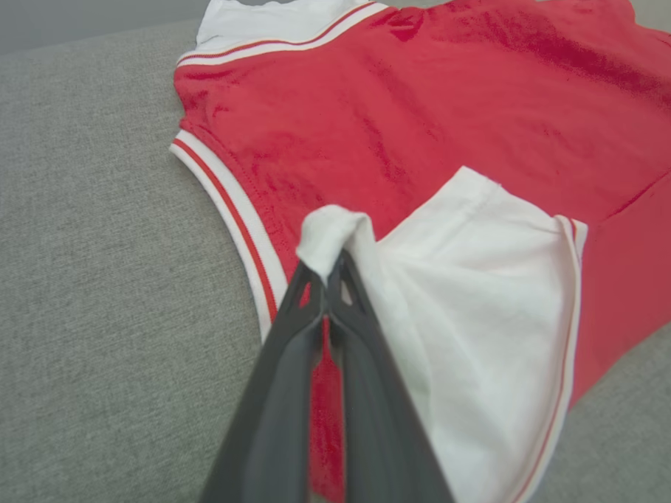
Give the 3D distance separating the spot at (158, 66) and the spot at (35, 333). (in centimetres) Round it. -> The distance is about 18 cm.
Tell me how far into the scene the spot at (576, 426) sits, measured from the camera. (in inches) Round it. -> It's 6 in away.
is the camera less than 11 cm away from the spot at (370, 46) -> no
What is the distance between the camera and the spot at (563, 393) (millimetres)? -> The camera is 140 mm from the spot at (563, 393).
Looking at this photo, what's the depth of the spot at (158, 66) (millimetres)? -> The camera is 227 mm from the spot at (158, 66).
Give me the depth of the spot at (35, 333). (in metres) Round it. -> 0.14 m, roughly.
